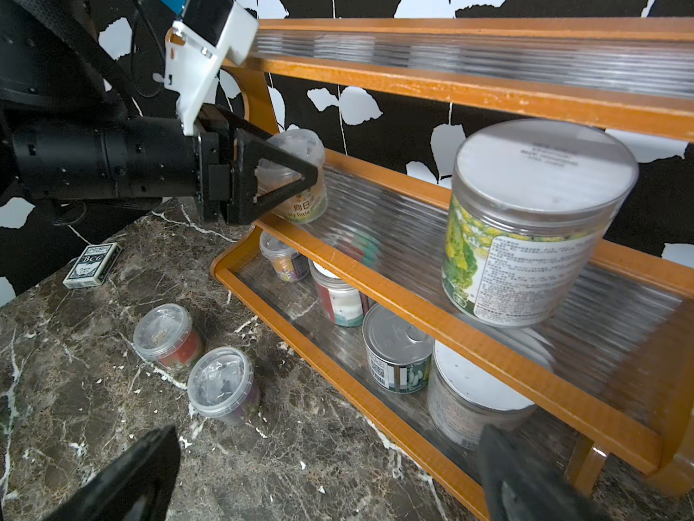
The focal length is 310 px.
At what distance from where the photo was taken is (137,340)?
1.191 ft

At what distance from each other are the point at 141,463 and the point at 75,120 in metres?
0.205

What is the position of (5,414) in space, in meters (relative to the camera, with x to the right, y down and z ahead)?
(-0.468, 0.196, 0.388)

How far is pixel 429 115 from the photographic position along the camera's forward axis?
537 millimetres

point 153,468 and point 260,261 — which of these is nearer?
point 153,468

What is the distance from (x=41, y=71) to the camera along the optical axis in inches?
5.94

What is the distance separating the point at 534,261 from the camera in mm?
177

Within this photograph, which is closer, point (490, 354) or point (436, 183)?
point (490, 354)

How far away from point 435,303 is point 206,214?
0.602ft

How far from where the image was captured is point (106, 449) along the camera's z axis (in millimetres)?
347

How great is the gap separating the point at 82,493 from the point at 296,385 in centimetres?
33.0

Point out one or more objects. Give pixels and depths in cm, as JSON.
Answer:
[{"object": "white-lidded jar", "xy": [527, 219], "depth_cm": 16.1}, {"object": "small cup", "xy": [283, 262], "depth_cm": 42.7}, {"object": "tin", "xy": [398, 358], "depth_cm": 30.3}, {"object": "red-banded tub", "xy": [337, 295], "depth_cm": 36.2}]

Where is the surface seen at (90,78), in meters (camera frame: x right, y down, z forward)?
(-0.151, -0.100, 0.173)

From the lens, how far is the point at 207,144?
0.685 ft

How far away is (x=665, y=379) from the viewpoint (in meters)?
0.195

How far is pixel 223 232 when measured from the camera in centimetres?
58.8

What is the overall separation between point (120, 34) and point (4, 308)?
1.730ft

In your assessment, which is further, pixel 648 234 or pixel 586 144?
pixel 648 234
